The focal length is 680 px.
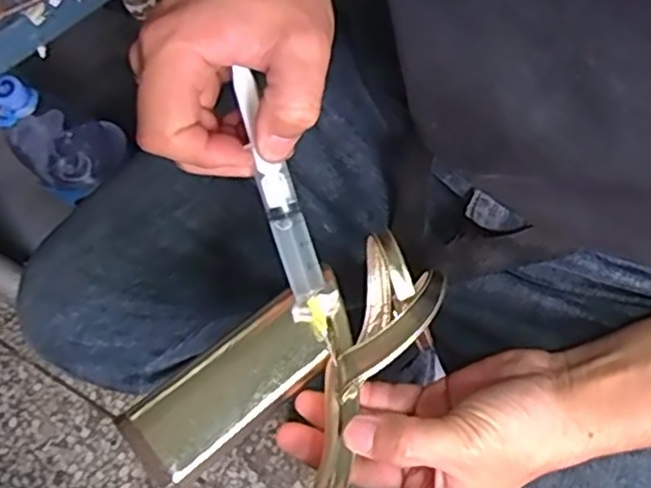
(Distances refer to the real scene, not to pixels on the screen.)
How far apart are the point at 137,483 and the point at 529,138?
843 mm

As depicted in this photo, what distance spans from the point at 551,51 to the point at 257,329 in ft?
0.681

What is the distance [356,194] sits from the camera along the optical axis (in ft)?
1.500

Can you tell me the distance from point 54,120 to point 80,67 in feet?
1.032

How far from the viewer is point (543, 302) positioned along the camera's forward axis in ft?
1.300

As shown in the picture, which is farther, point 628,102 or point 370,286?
point 370,286

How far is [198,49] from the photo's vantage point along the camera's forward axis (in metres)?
0.336

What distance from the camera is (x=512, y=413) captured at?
0.329 metres

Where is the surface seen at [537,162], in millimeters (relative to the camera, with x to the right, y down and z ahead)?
(98, -38, 299)

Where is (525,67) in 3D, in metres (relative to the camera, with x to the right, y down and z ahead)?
(0.089, -0.078, 0.287)

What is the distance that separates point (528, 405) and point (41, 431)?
2.813 feet

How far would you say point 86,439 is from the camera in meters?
1.009

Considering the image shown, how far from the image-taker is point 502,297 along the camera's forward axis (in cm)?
41.3

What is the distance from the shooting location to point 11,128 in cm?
76.6

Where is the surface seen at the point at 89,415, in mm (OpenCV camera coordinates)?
(-316, 238, 1024)

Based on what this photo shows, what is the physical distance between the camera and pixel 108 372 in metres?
0.586

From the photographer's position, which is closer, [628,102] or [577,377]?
[628,102]

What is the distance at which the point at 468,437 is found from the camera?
0.326 metres

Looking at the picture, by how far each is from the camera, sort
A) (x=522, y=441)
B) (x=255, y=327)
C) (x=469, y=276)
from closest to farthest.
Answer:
(x=522, y=441) → (x=255, y=327) → (x=469, y=276)

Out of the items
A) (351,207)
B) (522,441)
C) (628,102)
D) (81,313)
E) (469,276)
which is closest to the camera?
(628,102)

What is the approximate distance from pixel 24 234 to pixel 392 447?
0.830 metres

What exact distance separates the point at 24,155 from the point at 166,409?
21.01 inches
